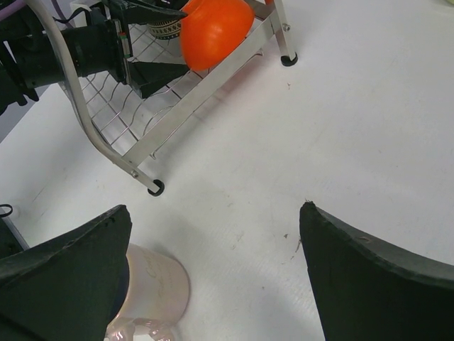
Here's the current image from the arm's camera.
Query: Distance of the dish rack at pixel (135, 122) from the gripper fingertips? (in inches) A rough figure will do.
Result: Approx. 14 in.
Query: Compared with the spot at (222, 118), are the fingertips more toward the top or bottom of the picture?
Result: Bottom.
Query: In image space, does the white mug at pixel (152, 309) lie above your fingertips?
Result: No.
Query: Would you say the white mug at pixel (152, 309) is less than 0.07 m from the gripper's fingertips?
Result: No.
